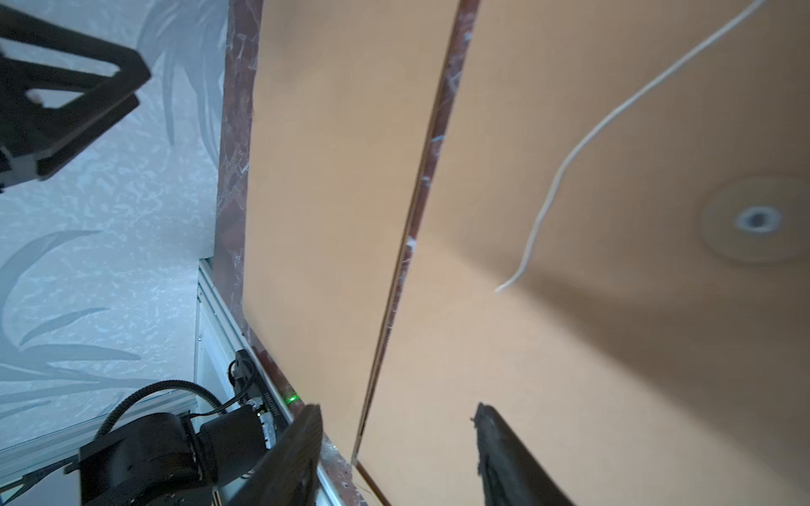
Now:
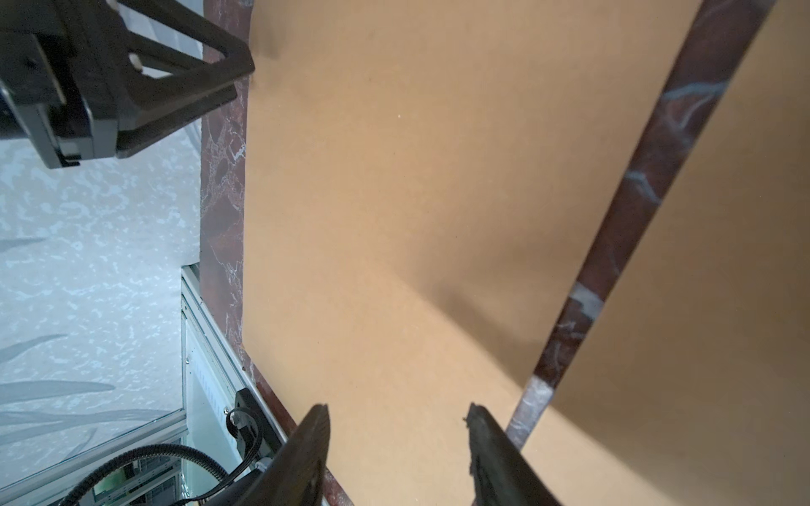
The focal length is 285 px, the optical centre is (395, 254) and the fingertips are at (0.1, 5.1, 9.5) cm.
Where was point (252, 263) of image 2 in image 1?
[251, 248]
